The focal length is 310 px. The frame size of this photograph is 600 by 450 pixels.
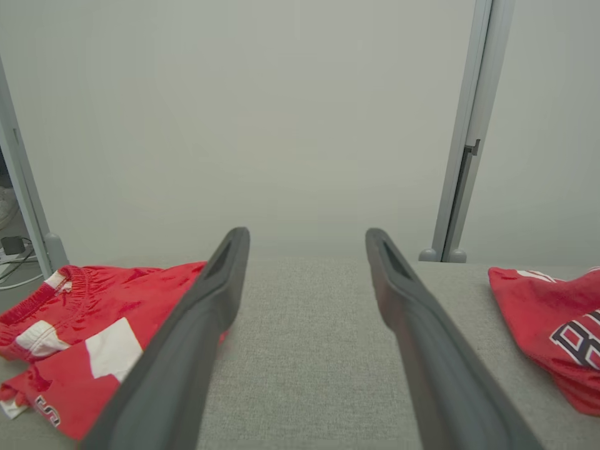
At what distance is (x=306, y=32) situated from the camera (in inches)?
22.53

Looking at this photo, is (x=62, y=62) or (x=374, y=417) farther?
(x=62, y=62)

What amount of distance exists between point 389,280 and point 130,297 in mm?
307

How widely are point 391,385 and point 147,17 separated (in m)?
0.740

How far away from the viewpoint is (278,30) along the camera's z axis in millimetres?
576

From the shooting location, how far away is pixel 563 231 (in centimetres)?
66.7

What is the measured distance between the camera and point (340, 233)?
0.734 meters

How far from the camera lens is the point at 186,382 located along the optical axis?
0.204ft

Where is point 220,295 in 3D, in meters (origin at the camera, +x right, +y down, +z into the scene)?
(-0.020, 0.018, 0.079)

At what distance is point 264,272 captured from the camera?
423 mm

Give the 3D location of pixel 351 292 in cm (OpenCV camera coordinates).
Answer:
(6.3, 8.2, 37.0)

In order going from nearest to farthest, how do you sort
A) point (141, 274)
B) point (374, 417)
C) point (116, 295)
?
point (374, 417), point (116, 295), point (141, 274)

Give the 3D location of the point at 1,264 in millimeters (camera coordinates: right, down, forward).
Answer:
(-1124, 150, 1170)

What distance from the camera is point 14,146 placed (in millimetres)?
744

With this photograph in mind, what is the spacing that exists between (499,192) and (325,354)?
23.43 inches

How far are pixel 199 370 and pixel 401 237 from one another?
27.61 inches

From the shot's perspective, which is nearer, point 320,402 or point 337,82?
point 320,402

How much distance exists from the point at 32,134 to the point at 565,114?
1171 millimetres

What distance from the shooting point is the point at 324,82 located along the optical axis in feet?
1.981

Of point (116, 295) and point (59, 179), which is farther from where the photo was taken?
point (59, 179)

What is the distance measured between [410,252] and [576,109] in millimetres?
450

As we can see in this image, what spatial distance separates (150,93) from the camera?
651mm

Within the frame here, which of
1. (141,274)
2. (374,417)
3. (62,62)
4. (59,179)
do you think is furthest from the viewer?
(59,179)
